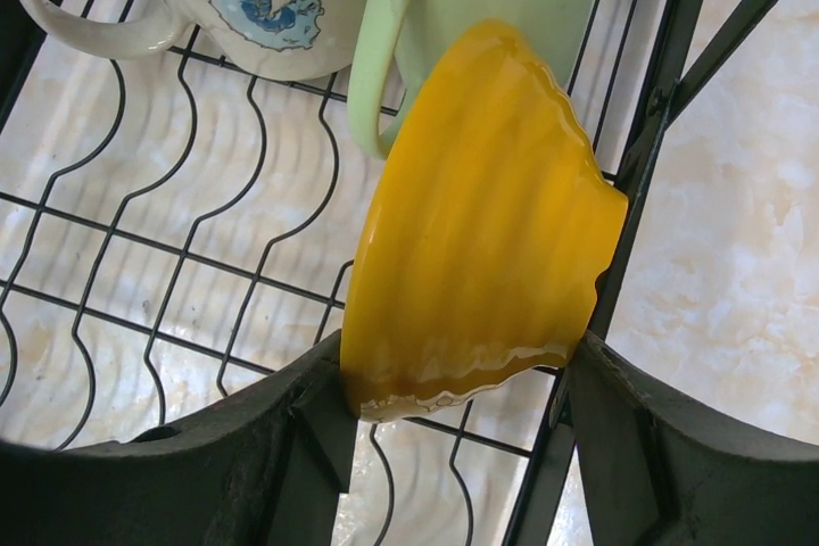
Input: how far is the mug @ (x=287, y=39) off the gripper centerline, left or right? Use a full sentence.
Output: Relative to the jaws, the side-to-side position of the mug @ (x=287, y=39) is 7.2 cm to the left.
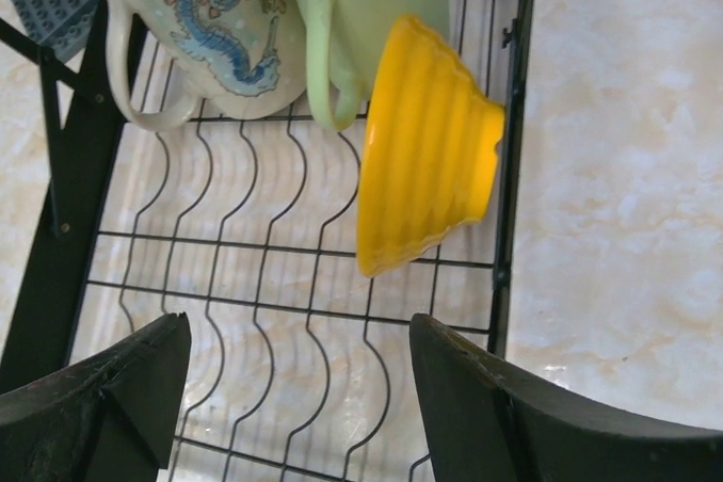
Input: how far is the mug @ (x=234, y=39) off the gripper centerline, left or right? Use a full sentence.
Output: Relative to the jaws, the side-to-side position of the mug @ (x=234, y=39) is 3.6 cm to the left.
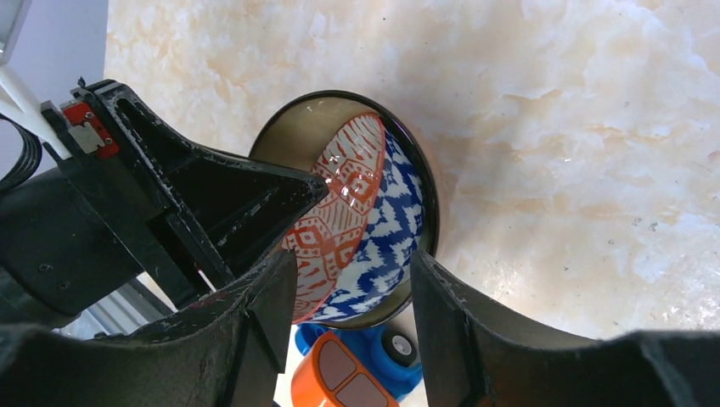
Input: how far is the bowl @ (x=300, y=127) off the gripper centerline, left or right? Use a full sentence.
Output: Relative to the jaws, the side-to-side position of the bowl @ (x=300, y=127) is 3.0 cm to the left.
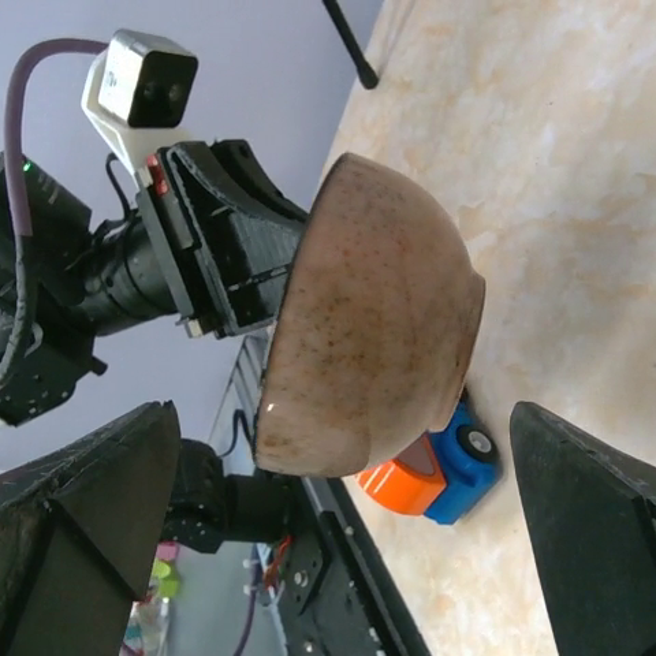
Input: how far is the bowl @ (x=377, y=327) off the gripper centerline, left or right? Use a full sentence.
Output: Relative to the jaws, the side-to-side position of the bowl @ (x=377, y=327) is 1.1 cm to the right.
